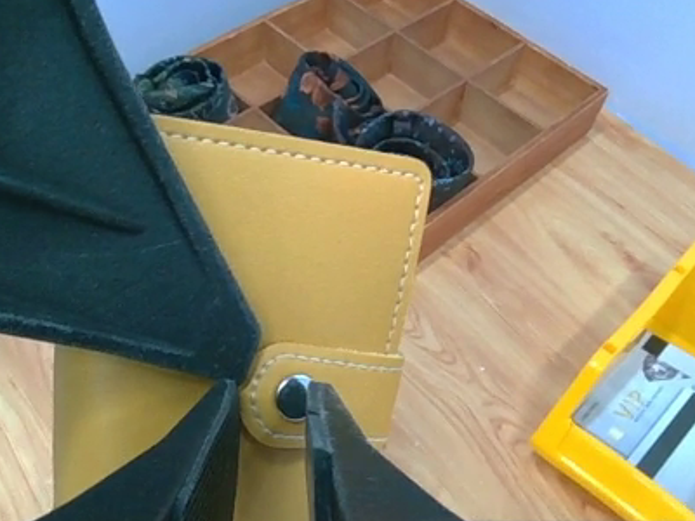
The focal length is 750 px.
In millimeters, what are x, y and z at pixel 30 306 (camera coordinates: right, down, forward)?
(-55, 8, 126)

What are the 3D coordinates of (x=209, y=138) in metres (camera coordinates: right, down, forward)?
(-0.026, -0.022, 0.138)

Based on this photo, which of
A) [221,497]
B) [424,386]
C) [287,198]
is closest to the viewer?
[221,497]

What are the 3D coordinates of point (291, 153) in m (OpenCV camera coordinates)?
(-0.011, -0.020, 0.144)

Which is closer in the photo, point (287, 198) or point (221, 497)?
point (221, 497)

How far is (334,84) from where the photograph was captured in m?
0.58

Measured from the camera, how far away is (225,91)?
1.870 feet

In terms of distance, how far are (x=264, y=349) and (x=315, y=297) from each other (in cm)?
1.5

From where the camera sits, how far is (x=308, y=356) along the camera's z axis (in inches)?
5.97

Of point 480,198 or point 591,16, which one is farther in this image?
point 591,16

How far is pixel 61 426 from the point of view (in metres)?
0.15

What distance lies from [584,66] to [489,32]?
0.308ft

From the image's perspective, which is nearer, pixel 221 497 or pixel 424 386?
pixel 221 497

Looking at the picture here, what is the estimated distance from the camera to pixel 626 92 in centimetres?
69.9

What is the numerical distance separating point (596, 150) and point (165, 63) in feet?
1.25

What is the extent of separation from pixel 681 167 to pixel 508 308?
0.24 meters

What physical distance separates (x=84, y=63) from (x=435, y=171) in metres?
0.47

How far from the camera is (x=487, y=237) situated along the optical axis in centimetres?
60.4

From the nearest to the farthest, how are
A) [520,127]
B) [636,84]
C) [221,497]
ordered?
1. [221,497]
2. [520,127]
3. [636,84]

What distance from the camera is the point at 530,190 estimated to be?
644mm

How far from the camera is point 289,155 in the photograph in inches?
5.66

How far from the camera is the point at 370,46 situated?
2.179ft

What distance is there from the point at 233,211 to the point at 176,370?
0.110 ft
